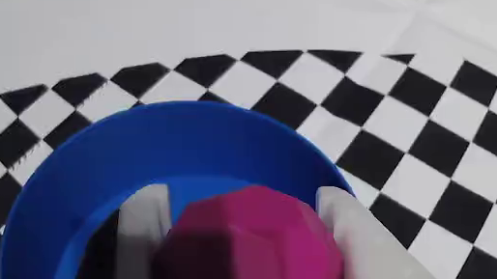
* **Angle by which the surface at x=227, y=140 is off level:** 89 deg
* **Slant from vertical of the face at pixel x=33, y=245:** 4 deg
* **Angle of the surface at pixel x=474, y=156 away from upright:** 89 deg
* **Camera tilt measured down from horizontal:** 54 deg
